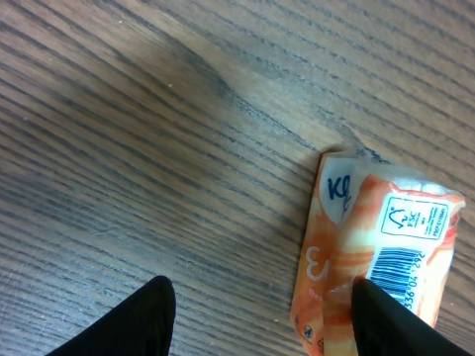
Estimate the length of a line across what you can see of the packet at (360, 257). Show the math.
Real span ≈ 4.8 cm
Endpoints: (303, 244), (446, 277)
Span in the image = sqrt((446 - 303)^2 + (277 - 244)^2) = 147 px
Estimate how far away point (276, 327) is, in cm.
13.7
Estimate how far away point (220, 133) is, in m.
0.120
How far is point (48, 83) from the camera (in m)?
0.106
